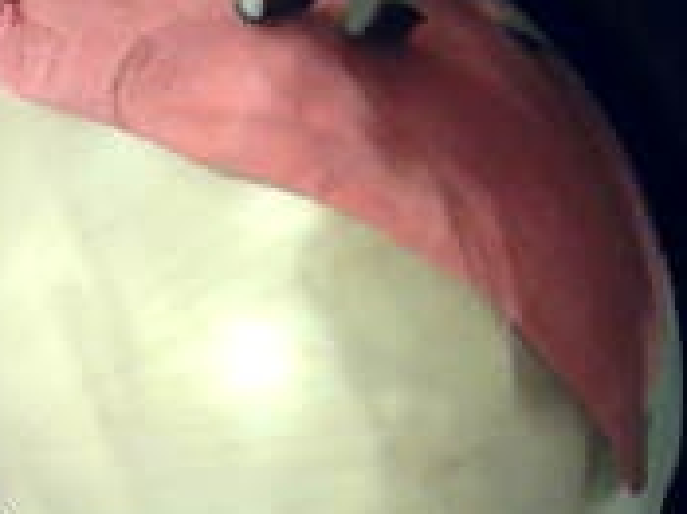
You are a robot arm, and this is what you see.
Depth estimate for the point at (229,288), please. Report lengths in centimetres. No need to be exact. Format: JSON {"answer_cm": 8}
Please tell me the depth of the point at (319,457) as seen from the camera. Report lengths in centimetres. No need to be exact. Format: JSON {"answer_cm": 8}
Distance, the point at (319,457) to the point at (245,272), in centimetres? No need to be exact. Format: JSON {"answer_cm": 6}
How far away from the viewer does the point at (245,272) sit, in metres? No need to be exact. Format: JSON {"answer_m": 0.08}
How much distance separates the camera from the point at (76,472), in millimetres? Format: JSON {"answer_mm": 70}
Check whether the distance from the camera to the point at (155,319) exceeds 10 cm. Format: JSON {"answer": false}
